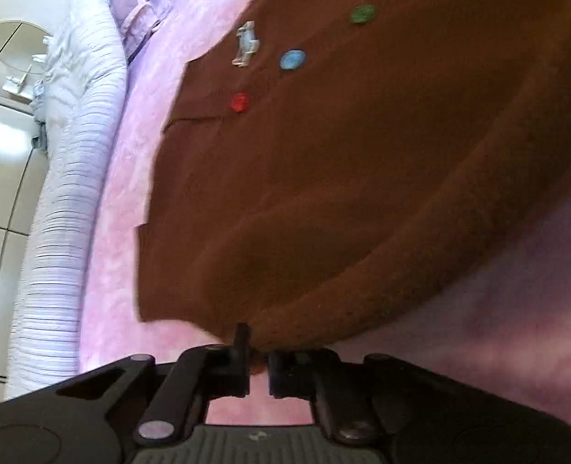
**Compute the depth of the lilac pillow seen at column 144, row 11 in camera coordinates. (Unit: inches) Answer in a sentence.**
The distance between the lens and the lilac pillow seen at column 144, row 11 is 29.1 in.

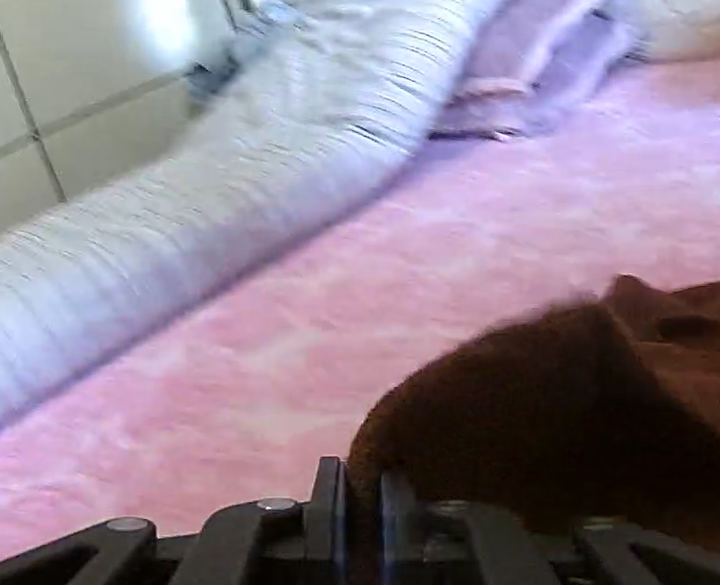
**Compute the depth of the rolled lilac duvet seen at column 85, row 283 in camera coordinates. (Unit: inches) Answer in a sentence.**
The distance between the lens and the rolled lilac duvet seen at column 85, row 283 is 26.5 in.

